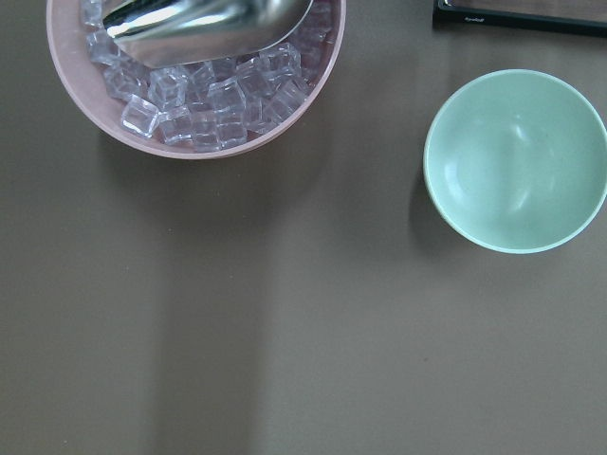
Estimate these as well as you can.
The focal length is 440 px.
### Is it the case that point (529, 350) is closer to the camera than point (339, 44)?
no

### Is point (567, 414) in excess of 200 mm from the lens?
yes

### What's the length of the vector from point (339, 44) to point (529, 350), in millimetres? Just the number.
291

